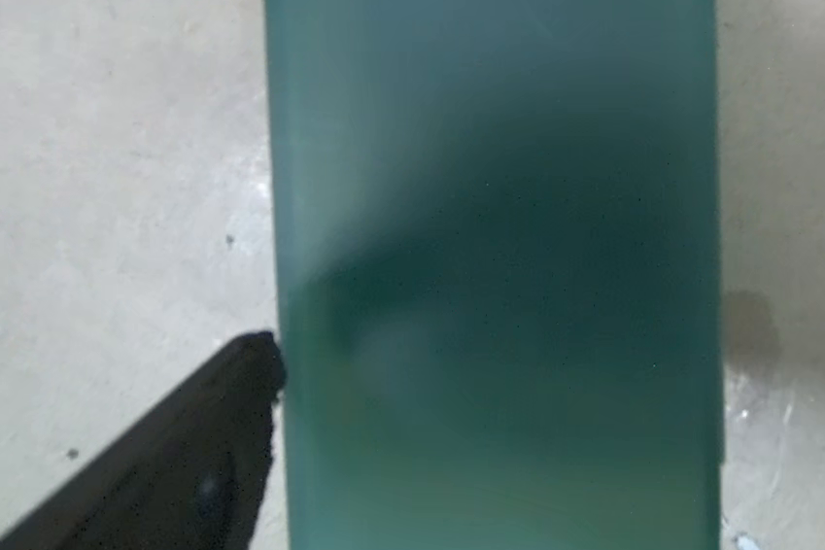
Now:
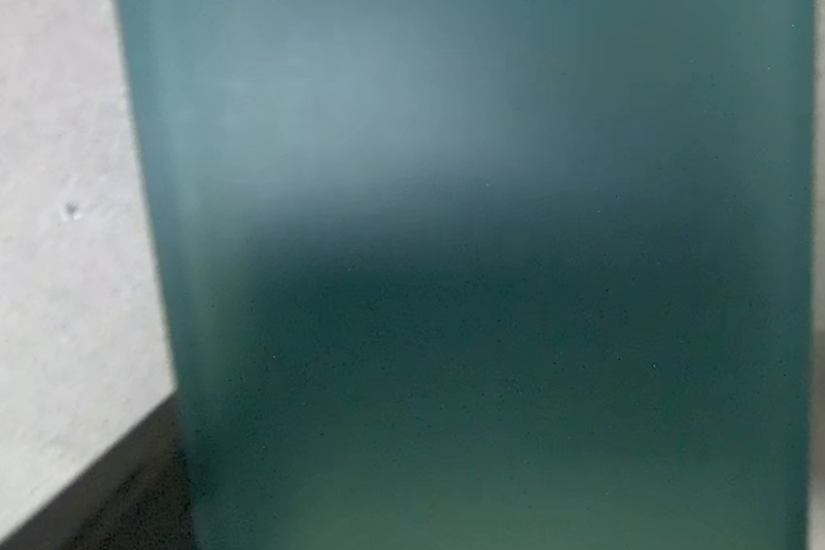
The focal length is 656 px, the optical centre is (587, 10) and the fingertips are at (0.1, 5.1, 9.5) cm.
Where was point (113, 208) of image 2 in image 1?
[258, 239]
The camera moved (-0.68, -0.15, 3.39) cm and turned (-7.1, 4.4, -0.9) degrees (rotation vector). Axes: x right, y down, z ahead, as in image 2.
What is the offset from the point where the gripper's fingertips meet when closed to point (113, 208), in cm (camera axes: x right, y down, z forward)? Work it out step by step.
Same point in image 1: (258, 239)
Lens distortion: small
Corrected for the turn = (258, 239) rotated by (7.1, -4.4, 0.9) degrees = (202, 153)
Disparity in x = 202 - 113 = 89 px
Pixels from centre = 202 - 587 = -385 px
Depth = (focal length * move right - pixels from centre * move ahead) / disparity = (656 * (-0.68) - (-385) * 3.39) / 89 = (-446.08 - (-1305.15)) / 89 = 859.07 / 89 = 9.7 cm
Right of the camera: about -7.0 cm
Down from the camera: about 2.7 cm
From the fingertips = (right, down, depth) - fingertips = (-7.0, 2.7, 9.7) - (0.1, 5.1, 9.5) = (-7.1, -2.4, 0.2) cm
Between the fingers? no
